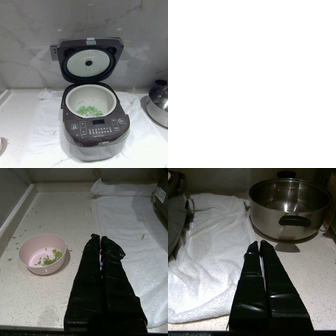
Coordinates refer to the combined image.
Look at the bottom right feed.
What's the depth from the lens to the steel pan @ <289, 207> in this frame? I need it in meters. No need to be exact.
0.57 meters

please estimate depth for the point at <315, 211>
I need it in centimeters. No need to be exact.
39 centimeters

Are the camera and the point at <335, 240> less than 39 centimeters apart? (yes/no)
no

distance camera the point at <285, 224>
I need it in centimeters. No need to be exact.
35 centimeters

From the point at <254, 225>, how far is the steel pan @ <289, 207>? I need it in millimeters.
156 millimeters

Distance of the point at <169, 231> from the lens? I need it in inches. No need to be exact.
14 inches

